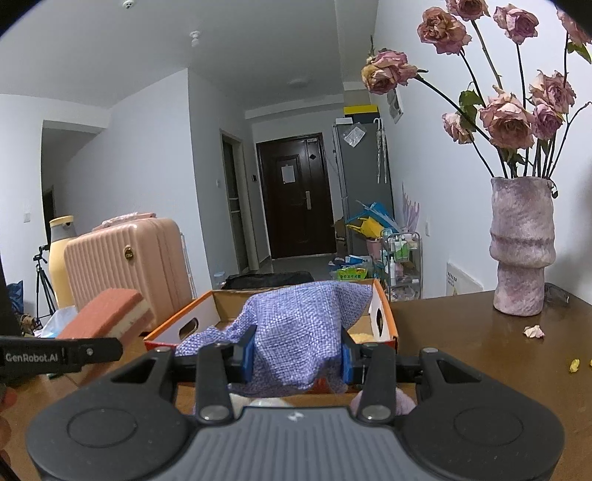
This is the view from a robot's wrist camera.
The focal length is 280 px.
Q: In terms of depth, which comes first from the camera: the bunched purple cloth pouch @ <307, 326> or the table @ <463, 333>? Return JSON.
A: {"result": "bunched purple cloth pouch"}
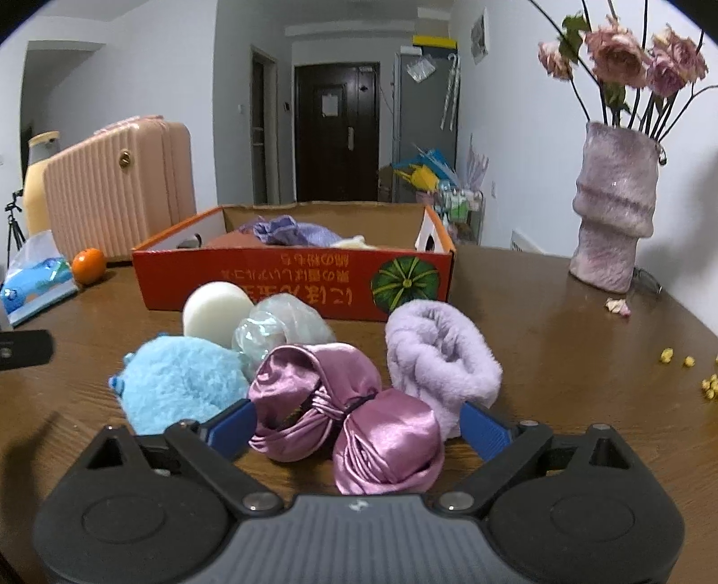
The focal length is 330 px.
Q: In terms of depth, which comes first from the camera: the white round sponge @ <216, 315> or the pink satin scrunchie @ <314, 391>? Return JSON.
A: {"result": "pink satin scrunchie"}
